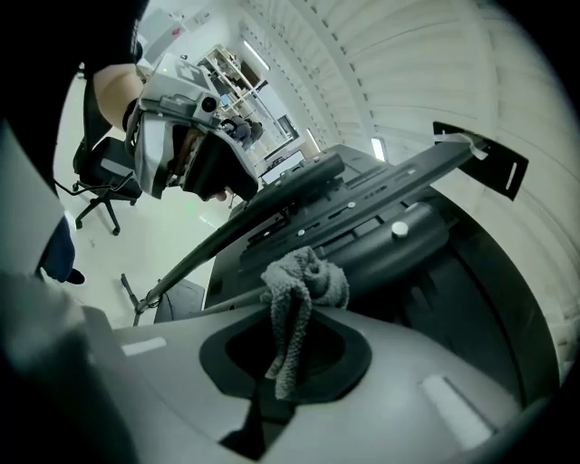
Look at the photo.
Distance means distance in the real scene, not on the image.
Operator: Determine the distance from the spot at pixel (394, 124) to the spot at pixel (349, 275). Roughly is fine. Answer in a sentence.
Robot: The vector from the spot at pixel (394, 124) to the spot at pixel (349, 275) has a length of 8 ft.
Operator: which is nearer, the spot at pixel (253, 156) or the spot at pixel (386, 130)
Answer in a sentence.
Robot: Of the spot at pixel (253, 156) and the spot at pixel (386, 130), nearest the camera position is the spot at pixel (386, 130).
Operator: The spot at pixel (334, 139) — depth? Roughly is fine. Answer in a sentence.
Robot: The depth at the spot at pixel (334, 139) is 11 ft.
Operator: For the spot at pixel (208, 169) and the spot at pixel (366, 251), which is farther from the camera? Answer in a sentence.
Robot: Of the spot at pixel (208, 169) and the spot at pixel (366, 251), the one farther from the camera is the spot at pixel (208, 169).
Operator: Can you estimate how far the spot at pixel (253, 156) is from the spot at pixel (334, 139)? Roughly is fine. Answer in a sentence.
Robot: Measured in 3D, the distance from the spot at pixel (334, 139) to the spot at pixel (253, 156) is 9 ft.
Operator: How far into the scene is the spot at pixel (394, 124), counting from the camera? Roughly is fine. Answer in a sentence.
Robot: The depth at the spot at pixel (394, 124) is 4 ft.
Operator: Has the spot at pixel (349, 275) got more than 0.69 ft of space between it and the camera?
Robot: no
